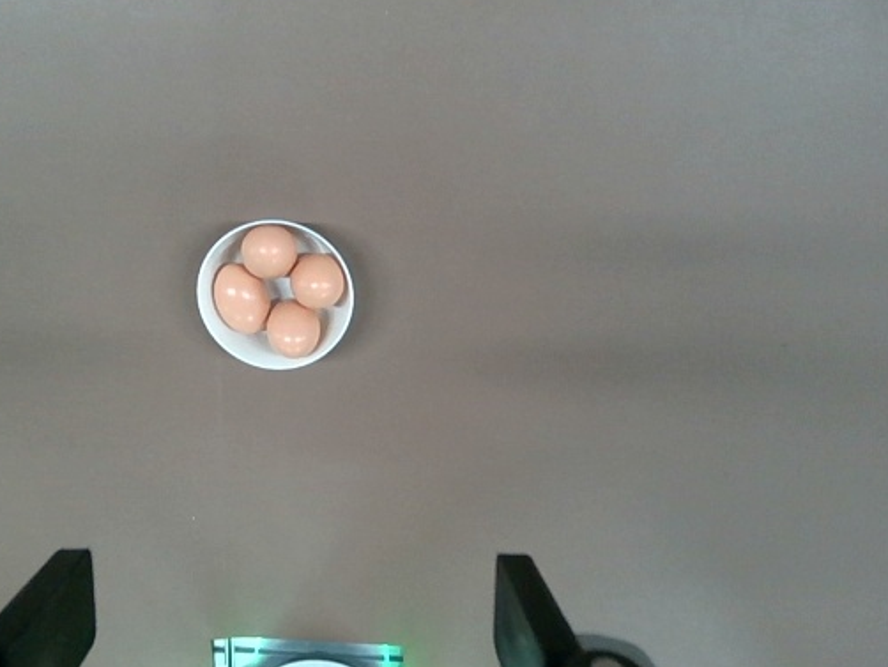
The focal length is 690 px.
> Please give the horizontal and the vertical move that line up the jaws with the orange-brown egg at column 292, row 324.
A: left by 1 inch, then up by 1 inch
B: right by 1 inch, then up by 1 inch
A: left by 1 inch, then up by 1 inch
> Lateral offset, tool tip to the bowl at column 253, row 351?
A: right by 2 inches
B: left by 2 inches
B: left by 2 inches
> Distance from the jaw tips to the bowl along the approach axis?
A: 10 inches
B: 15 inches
B: 15 inches
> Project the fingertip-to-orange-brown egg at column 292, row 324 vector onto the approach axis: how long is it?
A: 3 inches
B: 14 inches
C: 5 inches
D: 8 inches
B: 14 inches
